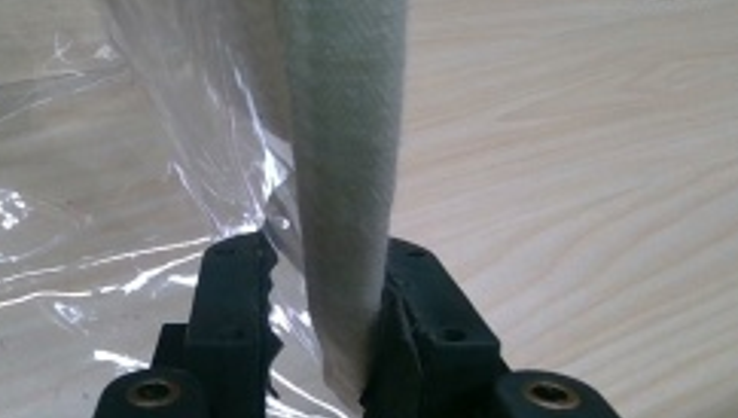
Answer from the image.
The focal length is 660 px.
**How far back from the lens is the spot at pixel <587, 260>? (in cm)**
25.7 cm

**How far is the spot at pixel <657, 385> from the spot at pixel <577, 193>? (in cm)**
8.6 cm

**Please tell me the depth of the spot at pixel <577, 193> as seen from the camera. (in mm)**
282 mm

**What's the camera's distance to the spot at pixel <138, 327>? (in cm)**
19.8 cm

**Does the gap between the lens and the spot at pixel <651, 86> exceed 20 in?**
Nope

